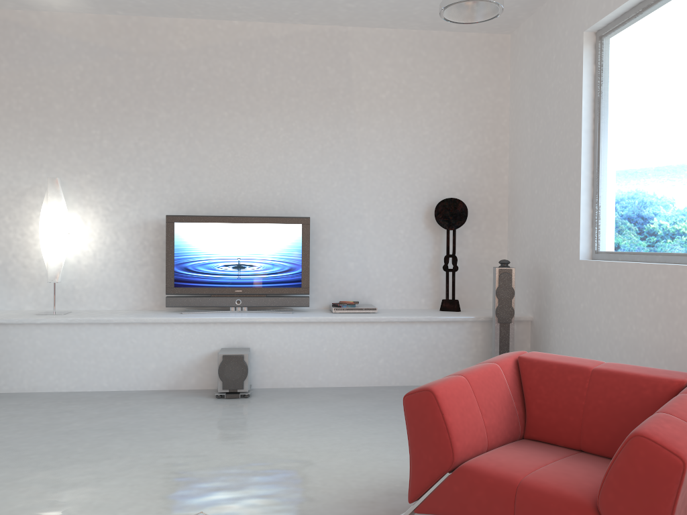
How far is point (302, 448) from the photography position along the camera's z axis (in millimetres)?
3788

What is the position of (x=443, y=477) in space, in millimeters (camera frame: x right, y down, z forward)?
(431, 944, 2557)

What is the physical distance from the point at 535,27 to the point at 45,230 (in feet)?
16.0

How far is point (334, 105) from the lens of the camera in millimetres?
5987

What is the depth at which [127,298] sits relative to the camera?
5806mm

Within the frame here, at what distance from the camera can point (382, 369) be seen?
18.0 feet

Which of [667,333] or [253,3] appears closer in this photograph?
[667,333]

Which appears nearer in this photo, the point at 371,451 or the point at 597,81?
the point at 371,451

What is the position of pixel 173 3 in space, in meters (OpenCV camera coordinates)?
(-1.56, -2.33, 5.46)

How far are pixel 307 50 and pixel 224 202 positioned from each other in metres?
1.73

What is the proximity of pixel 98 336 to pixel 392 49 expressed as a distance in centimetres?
394

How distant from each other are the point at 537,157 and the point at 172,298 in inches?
144

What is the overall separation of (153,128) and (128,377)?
239 centimetres

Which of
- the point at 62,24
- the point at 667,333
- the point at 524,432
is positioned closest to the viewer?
the point at 524,432

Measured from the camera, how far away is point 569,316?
16.0 feet

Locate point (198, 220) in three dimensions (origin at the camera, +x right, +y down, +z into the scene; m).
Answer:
(-1.37, -0.35, 5.63)

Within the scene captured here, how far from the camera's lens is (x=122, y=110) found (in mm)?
5761

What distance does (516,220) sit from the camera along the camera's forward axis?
19.7 feet

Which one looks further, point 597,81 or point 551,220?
point 551,220

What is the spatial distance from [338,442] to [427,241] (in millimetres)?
2745

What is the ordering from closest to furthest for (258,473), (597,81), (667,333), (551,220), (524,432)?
(524,432)
(258,473)
(667,333)
(597,81)
(551,220)

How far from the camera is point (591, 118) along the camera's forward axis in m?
4.72

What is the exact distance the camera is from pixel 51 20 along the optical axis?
567cm
